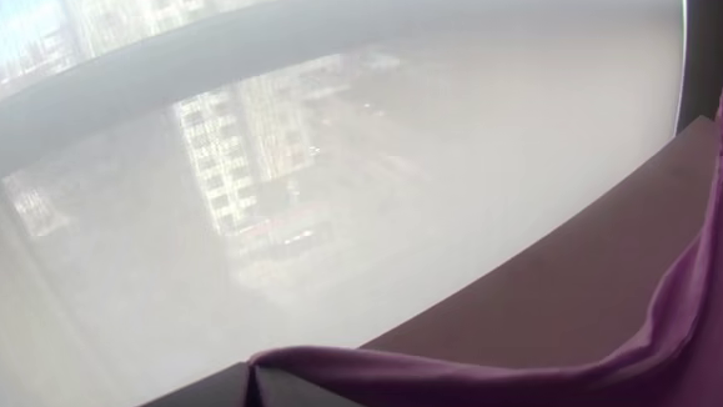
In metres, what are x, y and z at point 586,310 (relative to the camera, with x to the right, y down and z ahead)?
(0.162, 0.066, 0.268)

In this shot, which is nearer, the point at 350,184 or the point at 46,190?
the point at 46,190

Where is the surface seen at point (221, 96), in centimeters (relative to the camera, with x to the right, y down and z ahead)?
(-10.7, -8.8, 32.4)

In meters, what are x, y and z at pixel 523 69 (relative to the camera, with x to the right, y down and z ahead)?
(0.210, -0.169, 0.498)

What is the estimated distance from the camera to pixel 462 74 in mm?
449

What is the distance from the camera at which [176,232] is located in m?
0.33

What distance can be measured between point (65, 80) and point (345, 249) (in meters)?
0.28

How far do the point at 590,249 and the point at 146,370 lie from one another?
0.40 metres

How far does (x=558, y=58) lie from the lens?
529 millimetres

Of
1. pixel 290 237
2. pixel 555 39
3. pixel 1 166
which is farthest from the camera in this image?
pixel 555 39

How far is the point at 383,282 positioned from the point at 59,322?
0.915 ft

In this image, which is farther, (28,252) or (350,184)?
(350,184)

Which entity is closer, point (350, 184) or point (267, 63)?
point (267, 63)

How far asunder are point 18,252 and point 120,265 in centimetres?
8.9

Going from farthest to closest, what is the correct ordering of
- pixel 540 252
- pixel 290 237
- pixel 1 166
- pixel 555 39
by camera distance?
pixel 555 39 > pixel 290 237 > pixel 540 252 > pixel 1 166

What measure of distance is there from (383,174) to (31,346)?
367mm

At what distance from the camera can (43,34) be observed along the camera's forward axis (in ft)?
0.76

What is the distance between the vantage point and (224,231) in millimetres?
354

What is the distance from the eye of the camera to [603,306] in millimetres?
269

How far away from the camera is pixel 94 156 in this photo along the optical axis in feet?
0.92

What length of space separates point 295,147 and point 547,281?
0.23 m

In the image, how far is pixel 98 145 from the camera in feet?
0.91

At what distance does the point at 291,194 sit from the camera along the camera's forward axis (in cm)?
37.9
